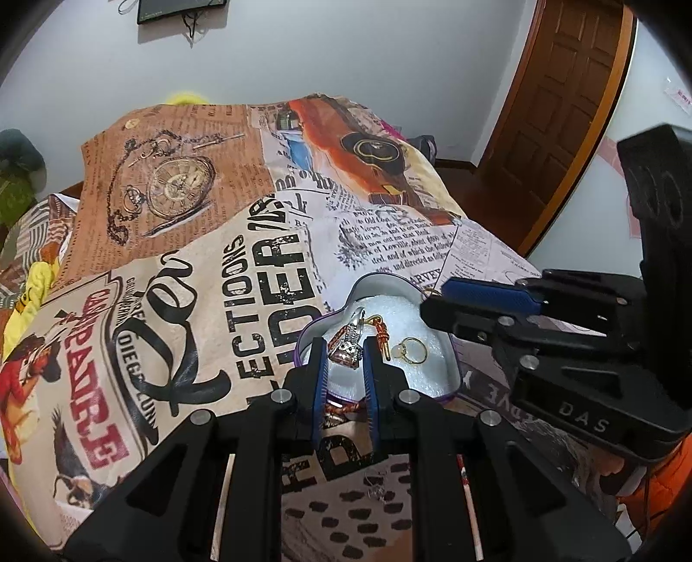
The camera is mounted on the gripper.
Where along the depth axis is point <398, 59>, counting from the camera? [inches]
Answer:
42.1 in or so.
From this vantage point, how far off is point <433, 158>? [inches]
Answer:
Close to 55.0 in.
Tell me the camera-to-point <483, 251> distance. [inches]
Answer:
About 10.8 in from the camera.
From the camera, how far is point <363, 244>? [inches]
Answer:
Its depth is about 9.8 in.
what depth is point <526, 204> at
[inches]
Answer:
It's 60.6 in away.
